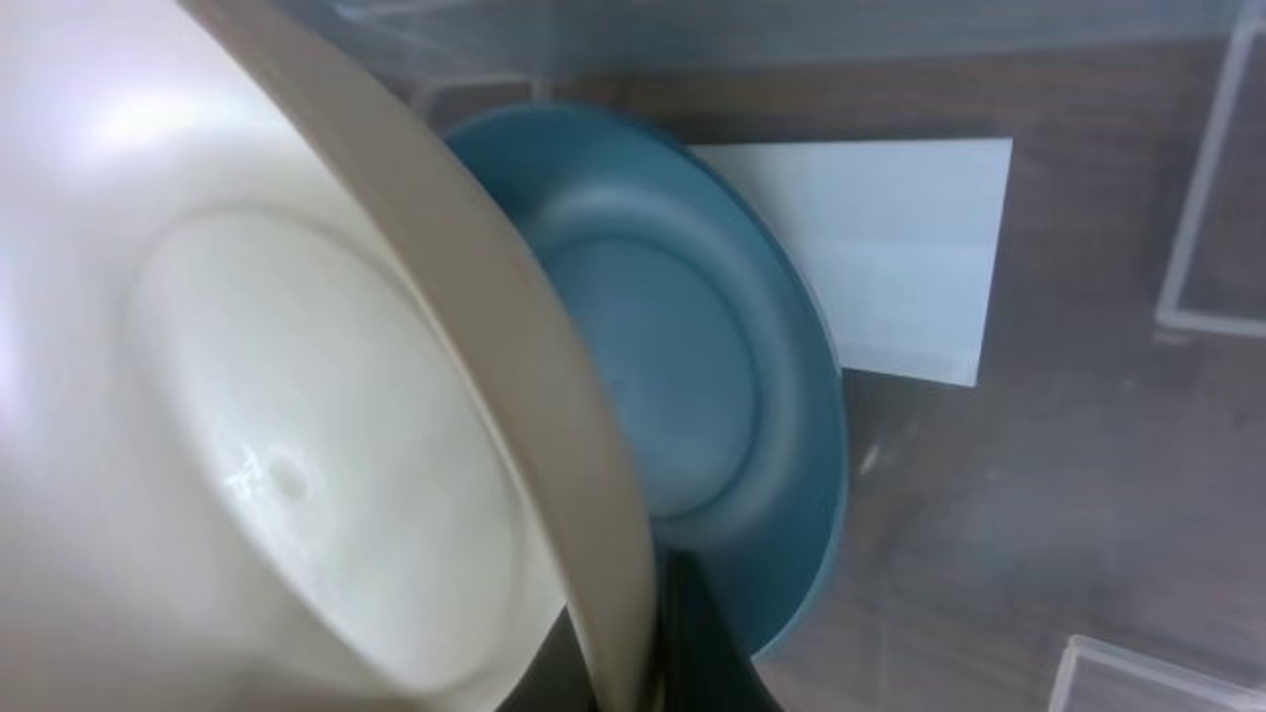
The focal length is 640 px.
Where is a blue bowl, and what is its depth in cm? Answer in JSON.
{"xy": [669, 269], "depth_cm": 23.7}
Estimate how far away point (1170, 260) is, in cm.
16.3
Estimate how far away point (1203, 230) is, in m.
0.16
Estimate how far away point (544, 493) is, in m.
0.07
